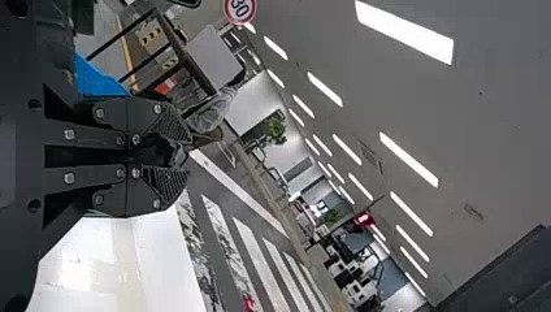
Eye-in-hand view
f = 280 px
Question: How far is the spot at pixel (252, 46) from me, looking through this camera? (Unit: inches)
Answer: The spot at pixel (252, 46) sits about 277.6 in away.

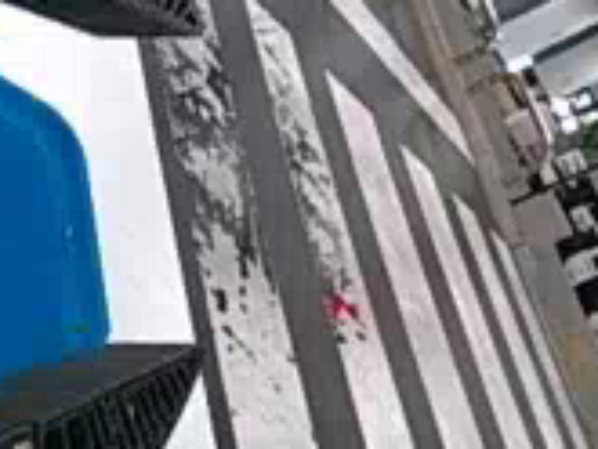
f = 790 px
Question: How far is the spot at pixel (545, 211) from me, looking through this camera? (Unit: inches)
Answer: The spot at pixel (545, 211) sits about 278.2 in away.

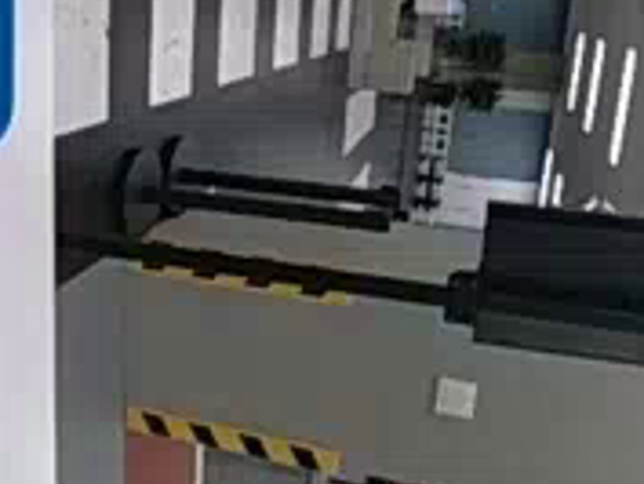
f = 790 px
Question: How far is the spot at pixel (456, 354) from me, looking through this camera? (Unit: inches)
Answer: The spot at pixel (456, 354) sits about 102.0 in away.

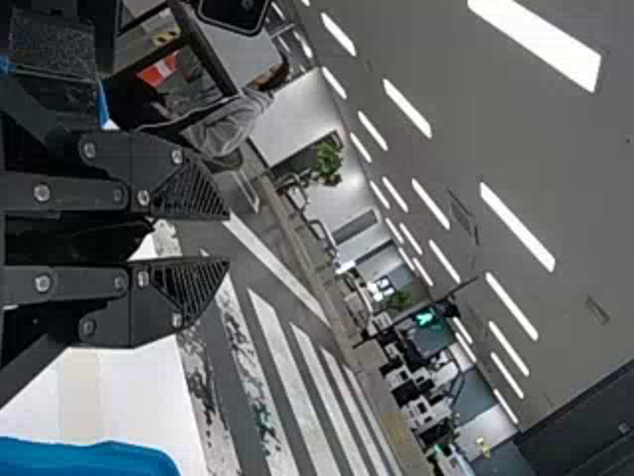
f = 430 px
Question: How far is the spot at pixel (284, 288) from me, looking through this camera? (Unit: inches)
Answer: The spot at pixel (284, 288) sits about 215.9 in away.

